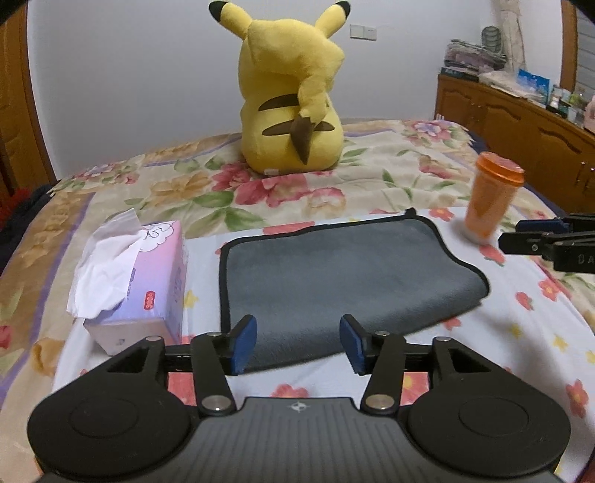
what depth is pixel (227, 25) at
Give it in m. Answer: 0.476 metres
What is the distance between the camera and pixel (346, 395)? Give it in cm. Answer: 21.6 centimetres
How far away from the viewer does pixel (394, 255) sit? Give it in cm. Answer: 34.0 centimetres
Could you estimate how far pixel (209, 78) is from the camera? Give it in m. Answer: 1.196 metres
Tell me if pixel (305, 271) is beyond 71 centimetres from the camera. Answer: no
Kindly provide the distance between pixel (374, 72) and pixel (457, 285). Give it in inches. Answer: 64.2 inches
